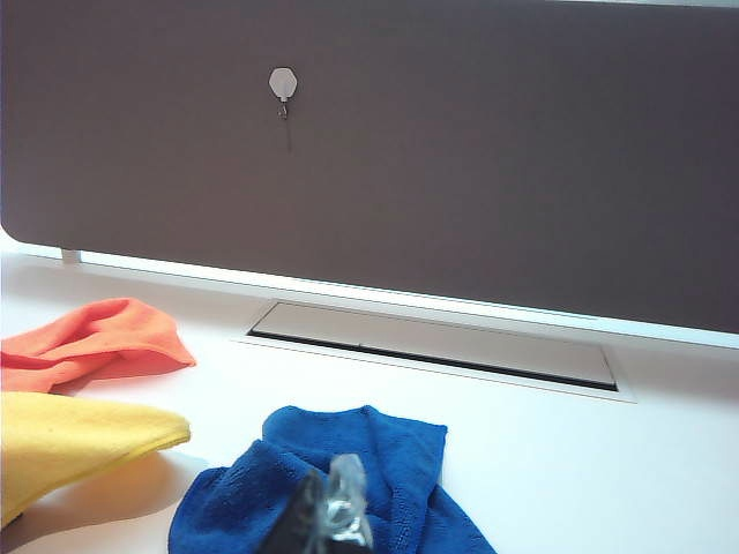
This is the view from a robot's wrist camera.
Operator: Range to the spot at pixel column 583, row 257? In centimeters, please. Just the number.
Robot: 59.0
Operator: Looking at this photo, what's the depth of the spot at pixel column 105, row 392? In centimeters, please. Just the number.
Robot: 44.5
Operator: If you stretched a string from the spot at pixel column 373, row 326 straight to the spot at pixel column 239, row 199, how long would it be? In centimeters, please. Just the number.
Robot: 22.7
